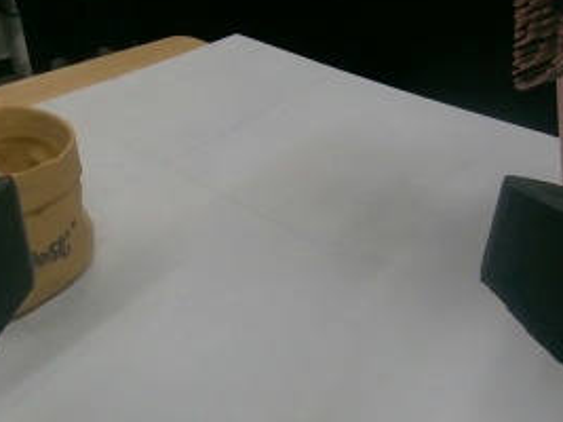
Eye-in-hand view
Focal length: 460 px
**does point column 509, row 285 exceed 7cm in distance from the camera
(Y/N)**
Y

**From this vantage point, how far off is point column 481, row 288?**
28cm

**I need to know which is nearer the camera, point column 256, row 167 or point column 275, row 336.**
point column 275, row 336

**hey which is further back, point column 315, row 112 or point column 553, row 239**
point column 315, row 112

**Range to point column 542, row 231?**
8cm

**Estimate the true distance between point column 256, row 167 and point column 509, row 285.**
27cm

